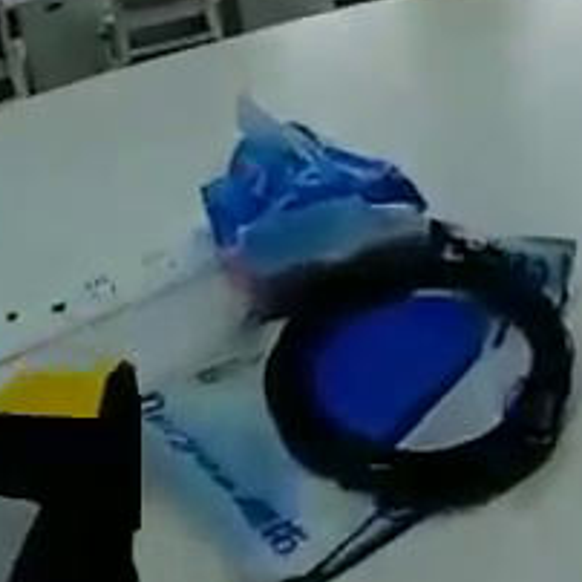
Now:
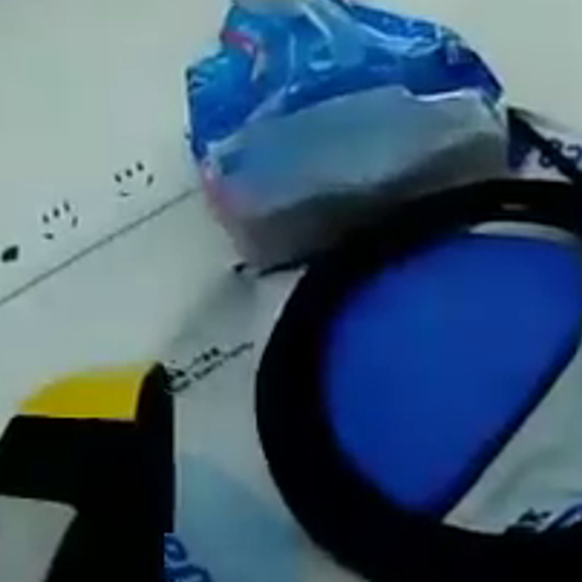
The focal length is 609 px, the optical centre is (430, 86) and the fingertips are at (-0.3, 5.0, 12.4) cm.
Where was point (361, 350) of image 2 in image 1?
[337, 358]
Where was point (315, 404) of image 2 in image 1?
[305, 386]
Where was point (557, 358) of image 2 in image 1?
[466, 361]
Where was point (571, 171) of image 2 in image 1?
[472, 257]
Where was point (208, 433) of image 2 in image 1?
[227, 406]
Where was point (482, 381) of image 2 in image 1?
[418, 373]
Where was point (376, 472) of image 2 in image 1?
[350, 421]
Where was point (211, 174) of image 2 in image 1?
[244, 246]
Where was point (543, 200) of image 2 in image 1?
[456, 274]
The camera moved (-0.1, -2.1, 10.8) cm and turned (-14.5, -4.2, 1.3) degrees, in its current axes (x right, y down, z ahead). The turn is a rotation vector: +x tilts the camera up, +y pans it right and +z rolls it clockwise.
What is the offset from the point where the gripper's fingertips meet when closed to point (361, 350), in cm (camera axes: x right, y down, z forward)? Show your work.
Match in image 1: (337, 358)
Lens distortion: too large to triangulate
Depth by eye: about 16.1 cm
Right of the camera: about -2.0 cm
Down from the camera: about 7.5 cm
Offset = (right, down, depth) - fingertips = (-2.0, 7.5, 16.1) - (-0.3, 5.0, 12.4) = (-1.7, 2.5, 3.7) cm
Is that point where the fingertips would close? no
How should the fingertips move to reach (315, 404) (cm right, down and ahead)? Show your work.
Match in image 1: (305, 386)
Lens distortion: significant, but it mostly cancels in the depth
Corrected for the turn = (305, 386) rotated by (14.5, 4.2, -1.3) degrees = (364, 212)
Disparity in y = 212 - 404 = -192 px
Pixels from centre = 212 - 86 = 126 px
Depth = (focal length * move down - pixels from centre * move ahead) / disparity = (609 * (-2.1) - 126 * 10.8) / (-192) = (-1278.9 - 1360.8) / (-192) = -2639.7 / (-192) = 13.7 cm
Right of the camera: about -2.9 cm
Down from the camera: about 8.0 cm
Offset = (right, down, depth) - fingertips = (-2.9, 8.0, 13.7) - (-0.3, 5.0, 12.4) = (-2.6, 3.0, 1.3) cm
Is that point where the fingertips would close? no
